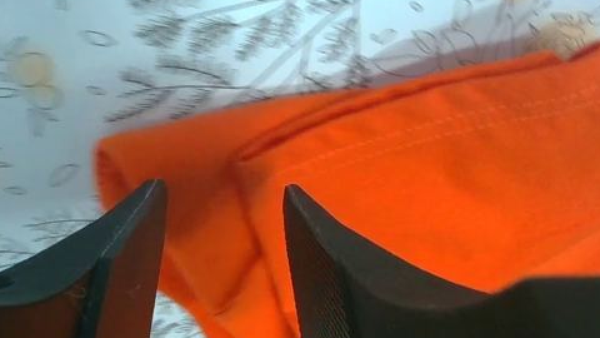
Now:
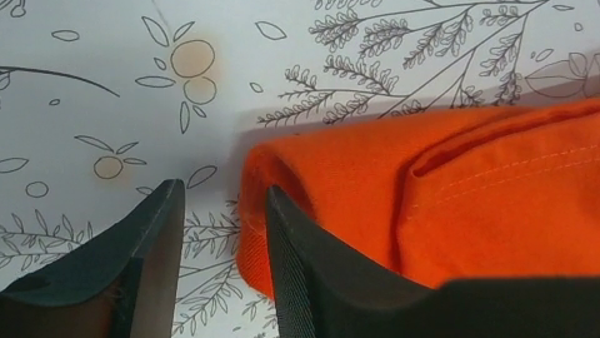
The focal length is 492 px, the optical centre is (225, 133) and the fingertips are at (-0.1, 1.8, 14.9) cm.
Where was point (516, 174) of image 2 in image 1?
[365, 154]
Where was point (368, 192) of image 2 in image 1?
[199, 179]
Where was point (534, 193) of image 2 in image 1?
[389, 171]
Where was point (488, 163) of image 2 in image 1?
[325, 145]
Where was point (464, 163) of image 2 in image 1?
[295, 146]
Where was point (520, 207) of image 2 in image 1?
[378, 186]
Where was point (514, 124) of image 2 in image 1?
[350, 106]
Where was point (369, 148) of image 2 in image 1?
[196, 139]
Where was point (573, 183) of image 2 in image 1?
[431, 159]
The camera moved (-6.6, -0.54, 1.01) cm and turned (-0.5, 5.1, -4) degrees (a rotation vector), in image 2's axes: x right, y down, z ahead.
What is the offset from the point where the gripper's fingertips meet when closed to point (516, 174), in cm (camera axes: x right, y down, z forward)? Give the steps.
In image 1: (365, 154)
Lens distortion: small
Corrected for the turn = (365, 154) rotated by (0.5, -5.1, 4) degrees = (317, 157)
Shift in x = 317 - 516 = -199 px
Pixels from centre = 317 - 225 = 92 px
Depth = (focal length * move right - pixels from centre * move ahead) / shift = (492 * (-6.6) - 92 * 1.01) / (-199) = (-3247.2 - 92.92) / (-199) = -3340.12 / (-199) = 16.8 cm
Right of the camera ≈ 10.1 cm
Down from the camera ≈ 1.4 cm
From the fingertips = (right, down, depth) - fingertips = (10.1, 1.4, 16.8) - (-0.1, 1.8, 14.9) = (10.2, -0.4, 1.9) cm
Is that point where the fingertips would close? no
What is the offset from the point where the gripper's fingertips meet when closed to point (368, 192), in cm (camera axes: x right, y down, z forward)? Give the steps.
In image 1: (199, 179)
Lens distortion: small
Corrected for the turn = (199, 179) rotated by (0.5, -5.1, 4) degrees = (152, 172)
Shift in x = 152 - 368 = -216 px
Pixels from centre = 152 - 225 = -73 px
Depth = (focal length * move right - pixels from centre * move ahead) / shift = (492 * (-6.6) - (-73) * 1.01) / (-216) = (-3247.2 - (-73.73)) / (-216) = -3173.47 / (-216) = 14.7 cm
Right of the camera = (x - centre x) * depth / focal length = (368 - 225) * 14.7 / 492 = 4.3 cm
Down from the camera = (y - centre y) * depth / focal length = (192 - 133) * 14.7 / 492 = 1.8 cm
From the fingertips = (right, down, depth) - fingertips = (4.3, 1.8, 14.7) - (-0.1, 1.8, 14.9) = (4.4, 0.0, -0.2) cm
Is that point where the fingertips would close? maybe
